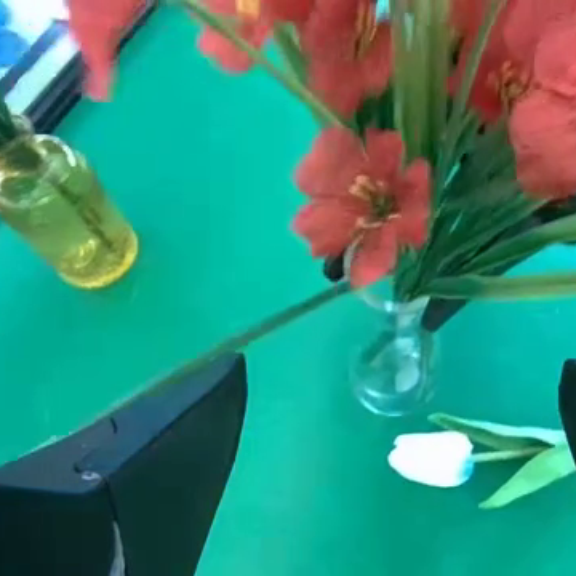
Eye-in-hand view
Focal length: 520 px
If this photo were rotated 90 degrees counterclockwise, would the leaf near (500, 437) be below or above the yellow vase?
Above.
Moving the center of a region of interest from the leaf over to the yellow vase, is the horizontal move to the left or right?
Left.
